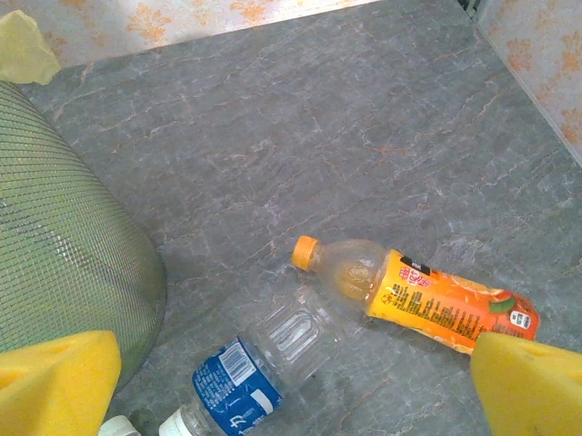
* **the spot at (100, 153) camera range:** 43.3 cm
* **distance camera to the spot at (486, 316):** 27.5 cm
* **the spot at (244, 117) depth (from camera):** 44.8 cm
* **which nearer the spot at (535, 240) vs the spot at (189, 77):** the spot at (535, 240)
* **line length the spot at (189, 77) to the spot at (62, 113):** 17.3 cm
